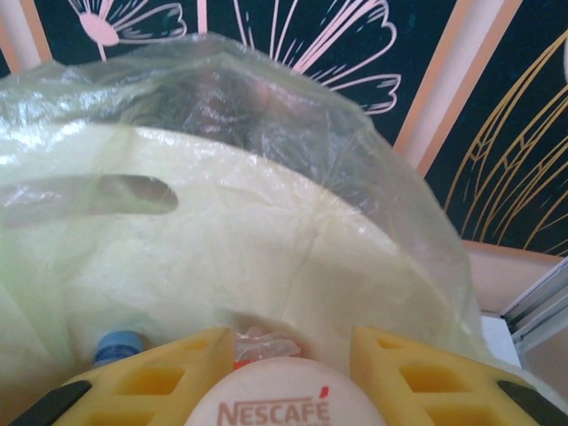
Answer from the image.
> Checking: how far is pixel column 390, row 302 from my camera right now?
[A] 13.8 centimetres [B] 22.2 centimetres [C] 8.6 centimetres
A
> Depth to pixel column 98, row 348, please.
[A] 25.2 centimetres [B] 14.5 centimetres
A
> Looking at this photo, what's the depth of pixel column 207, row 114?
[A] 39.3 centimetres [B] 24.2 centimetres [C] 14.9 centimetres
C
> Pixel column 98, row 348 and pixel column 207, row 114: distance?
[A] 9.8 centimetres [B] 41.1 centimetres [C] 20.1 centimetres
C
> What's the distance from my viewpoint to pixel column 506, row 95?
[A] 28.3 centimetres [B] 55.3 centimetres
A
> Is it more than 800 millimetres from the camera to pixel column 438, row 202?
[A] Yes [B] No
B
